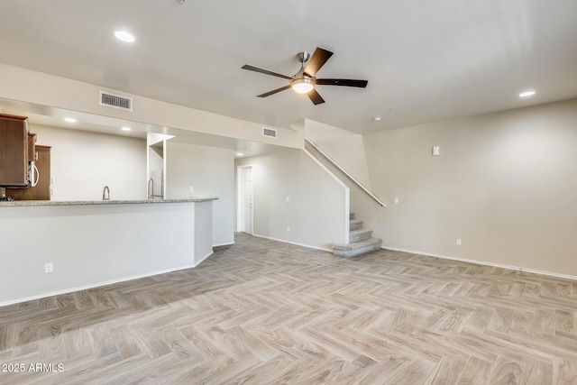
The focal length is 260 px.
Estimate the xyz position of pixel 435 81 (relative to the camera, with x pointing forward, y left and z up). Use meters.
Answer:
(3.40, -1.89, 1.43)

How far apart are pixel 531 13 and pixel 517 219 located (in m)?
3.60

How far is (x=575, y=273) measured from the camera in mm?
4023

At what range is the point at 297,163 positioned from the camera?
257 inches

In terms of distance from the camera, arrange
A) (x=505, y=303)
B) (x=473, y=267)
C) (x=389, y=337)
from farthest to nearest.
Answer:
(x=473, y=267), (x=505, y=303), (x=389, y=337)

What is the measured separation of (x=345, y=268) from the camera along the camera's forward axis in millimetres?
4598

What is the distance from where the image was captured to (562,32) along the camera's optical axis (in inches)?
92.4

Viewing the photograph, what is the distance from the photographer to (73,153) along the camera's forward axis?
6.13 m

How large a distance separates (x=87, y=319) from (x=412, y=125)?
243 inches

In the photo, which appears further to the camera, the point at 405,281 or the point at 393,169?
the point at 393,169

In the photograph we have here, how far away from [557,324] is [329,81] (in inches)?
133

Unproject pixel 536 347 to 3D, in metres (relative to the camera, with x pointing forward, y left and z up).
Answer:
(2.27, -2.13, -1.33)

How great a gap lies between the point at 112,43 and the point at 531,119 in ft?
19.6

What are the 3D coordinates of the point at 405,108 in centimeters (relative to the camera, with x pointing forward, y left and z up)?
(449, -198, 142)

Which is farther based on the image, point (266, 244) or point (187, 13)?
point (266, 244)

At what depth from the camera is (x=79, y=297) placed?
3262mm

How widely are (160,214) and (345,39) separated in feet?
11.6

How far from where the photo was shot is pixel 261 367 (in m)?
2.00

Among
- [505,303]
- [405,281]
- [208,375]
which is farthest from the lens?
[405,281]

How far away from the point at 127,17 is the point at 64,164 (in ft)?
17.9

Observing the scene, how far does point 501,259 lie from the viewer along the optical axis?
4648 millimetres

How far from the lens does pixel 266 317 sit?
2.78m

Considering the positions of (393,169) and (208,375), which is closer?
(208,375)
